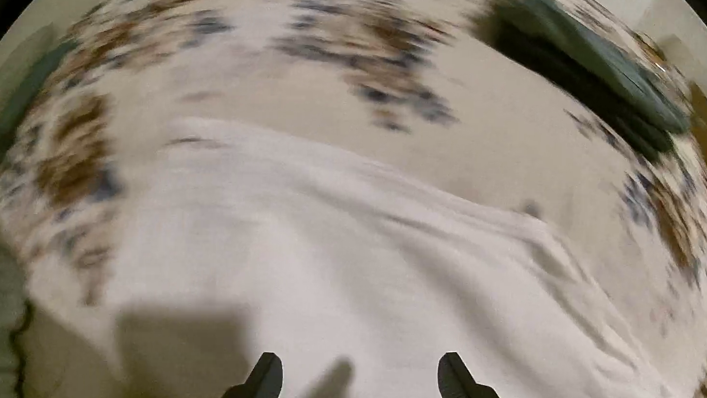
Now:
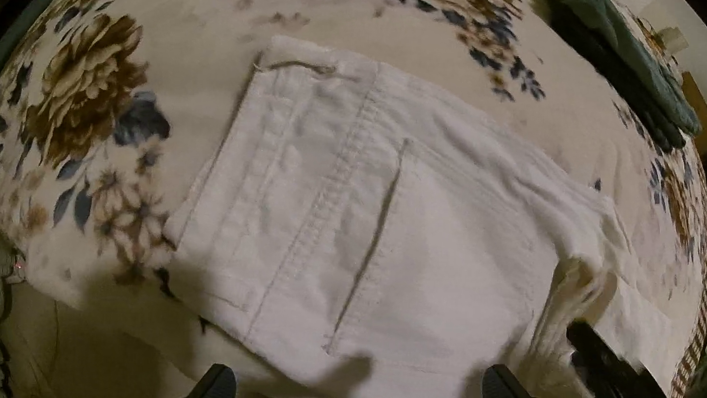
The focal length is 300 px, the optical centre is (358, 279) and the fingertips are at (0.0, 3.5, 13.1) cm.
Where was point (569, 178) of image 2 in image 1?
[468, 205]
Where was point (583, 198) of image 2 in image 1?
[491, 225]
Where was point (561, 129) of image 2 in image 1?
[476, 154]
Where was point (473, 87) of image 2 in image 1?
[358, 128]
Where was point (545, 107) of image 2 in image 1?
[456, 133]
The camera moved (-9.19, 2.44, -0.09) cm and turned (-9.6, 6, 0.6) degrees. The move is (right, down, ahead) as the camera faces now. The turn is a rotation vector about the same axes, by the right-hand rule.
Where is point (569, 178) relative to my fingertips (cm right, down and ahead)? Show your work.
Match in image 1: (468, 205)
Lens distortion: too large to triangulate
Estimated depth ≈ 20.4 cm
Right of the camera ≈ 18.5 cm
Down from the camera ≈ -8.9 cm
Offset = (right, down, depth) - fingertips = (18.5, -8.9, 20.4) - (0.0, 3.5, 13.1) = (18.5, -12.4, 7.3) cm
Between the fingers? no
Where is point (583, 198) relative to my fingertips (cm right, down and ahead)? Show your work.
Match in image 1: (491, 225)
Lens distortion: too large to triangulate
Estimated depth ≈ 20.8 cm
Right of the camera ≈ 20.5 cm
Down from the camera ≈ -7.4 cm
Offset = (right, down, depth) - fingertips = (20.5, -7.4, 20.8) - (0.0, 3.5, 13.1) = (20.5, -10.9, 7.7) cm
Between the fingers? no
